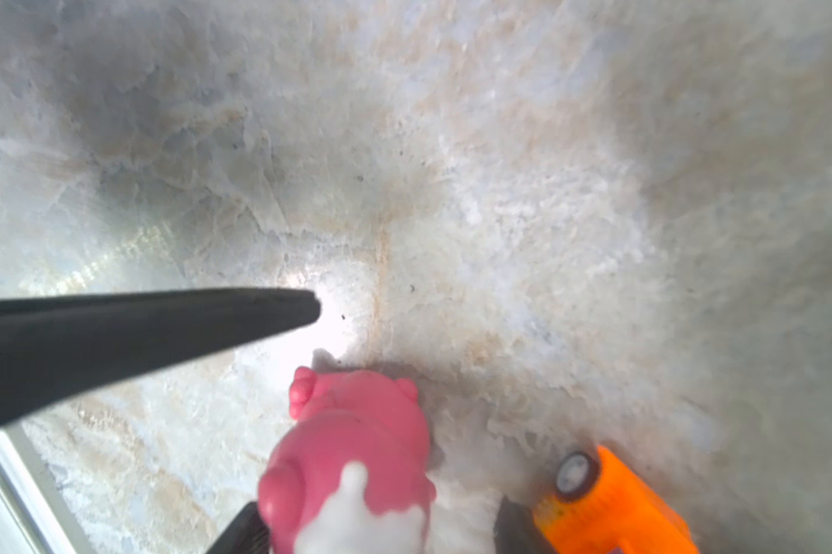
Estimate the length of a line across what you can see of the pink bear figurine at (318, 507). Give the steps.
Real span ≈ 3.2 cm
Edge pixels: (258, 502), (429, 517)
Span in pixels = sqrt((429 - 258)^2 + (517 - 502)^2) = 172 px
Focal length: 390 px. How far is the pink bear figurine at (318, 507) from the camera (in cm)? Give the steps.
Depth = focal length * real span / span in pixels = 390 * 3.2 / 172 = 7.3 cm
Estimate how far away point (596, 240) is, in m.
0.101
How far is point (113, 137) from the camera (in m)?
0.118
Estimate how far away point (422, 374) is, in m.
0.116
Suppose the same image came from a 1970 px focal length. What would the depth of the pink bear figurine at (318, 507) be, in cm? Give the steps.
Depth = focal length * real span / span in pixels = 1970 * 3.2 / 172 = 36.7 cm
